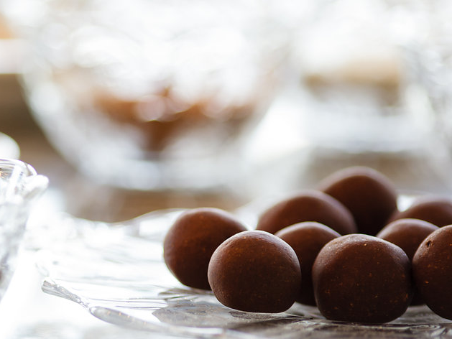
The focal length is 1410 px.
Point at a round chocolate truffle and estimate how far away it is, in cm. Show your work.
Location: (307, 212)
Endpoints: (259, 217), (351, 213)
Apparent size = sqrt((351 - 259)^2 + (217 - 213)^2) = 92 px
Actual size: about 2.9 cm
Distance from the camera = focal length * actual size / apparent size = 1410 * 2.9 / 92 = 44.4 cm
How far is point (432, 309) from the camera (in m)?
0.390
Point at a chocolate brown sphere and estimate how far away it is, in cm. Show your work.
Location: (362, 279)
Endpoints: (311, 273), (412, 286)
Apparent size = sqrt((412 - 311)^2 + (286 - 273)^2) = 102 px
Actual size: about 2.7 cm
Distance from the camera = focal length * actual size / apparent size = 1410 * 2.7 / 102 = 37.3 cm
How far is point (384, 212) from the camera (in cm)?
45.4
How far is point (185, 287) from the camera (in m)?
0.418
